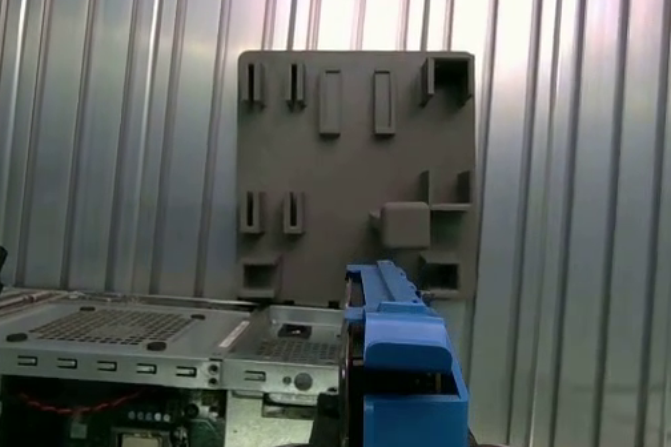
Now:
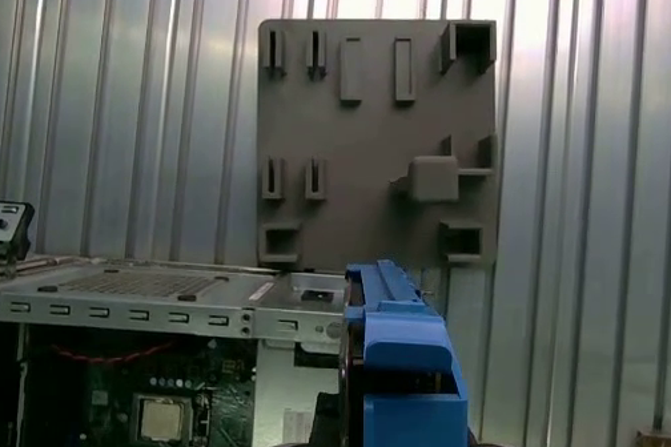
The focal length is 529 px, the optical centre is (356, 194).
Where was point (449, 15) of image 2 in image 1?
[429, 45]
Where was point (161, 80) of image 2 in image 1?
[141, 109]
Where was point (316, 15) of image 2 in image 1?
[296, 45]
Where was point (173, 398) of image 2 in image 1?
[152, 432]
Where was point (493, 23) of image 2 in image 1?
[471, 57]
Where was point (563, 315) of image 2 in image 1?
[544, 347]
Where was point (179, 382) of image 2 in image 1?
[157, 416]
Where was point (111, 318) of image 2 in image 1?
[78, 369]
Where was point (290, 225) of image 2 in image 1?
[268, 260]
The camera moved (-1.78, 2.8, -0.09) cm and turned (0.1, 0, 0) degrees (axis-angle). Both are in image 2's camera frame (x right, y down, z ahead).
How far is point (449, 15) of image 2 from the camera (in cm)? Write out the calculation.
In image 1: (429, 45)
Lens distortion: small
With the camera's turn undone = (429, 45) rotated by (-0.1, 0, 0) degrees = (429, 46)
Parallax in y = 46 - 15 = 31 px
Pixels from centre = 46 - 194 = -148 px
Depth = (focal length * move down - pixels from centre * move ahead) / parallax = (529 * 2.8 - (-148) * (-0.09)) / 31 = (1481.2 - 13.32) / 31 = 1467.88 / 31 = 47.4 cm
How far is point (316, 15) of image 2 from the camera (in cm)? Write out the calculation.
In image 1: (296, 45)
Lens distortion: small
With the camera's turn undone = (296, 45) rotated by (-0.1, 0, 0) degrees = (296, 46)
Parallax in y = 46 - 15 = 31 px
Pixels from centre = 46 - 194 = -148 px
Depth = (focal length * move down - pixels from centre * move ahead) / parallax = (529 * 2.8 - (-148) * (-0.09)) / 31 = (1481.2 - 13.32) / 31 = 1467.88 / 31 = 47.4 cm
